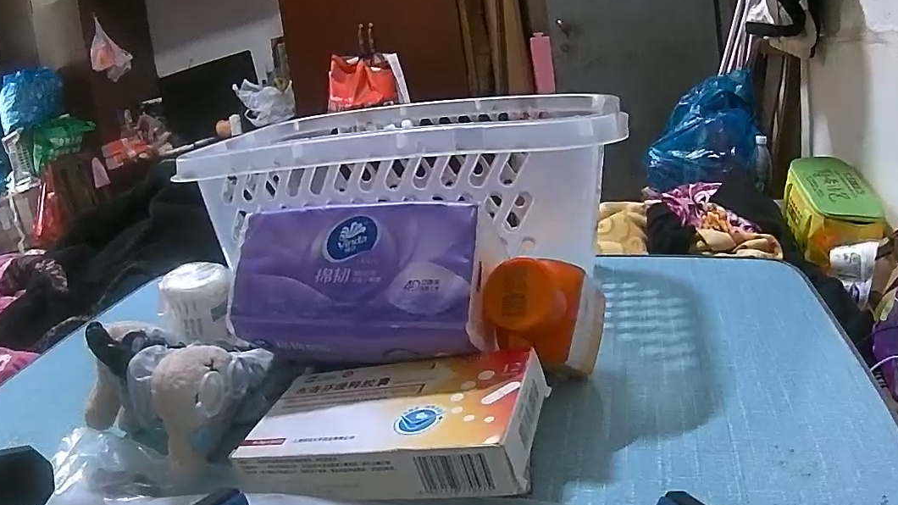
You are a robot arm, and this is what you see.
Operator: Compared with the orange bottle at <539, 304>, which side edge of the frame is the plush toy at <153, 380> farther from, right or left?
Robot: right
Operator: Panning a tight window horizontally from the orange bottle at <539, 304> toward the purple tissue pack: is that a pan to the left or right?
Robot: left
Operator: If the image were rotated 180 degrees in its own plane, which side of the purple tissue pack would the plush toy be on, right or left?
Robot: right
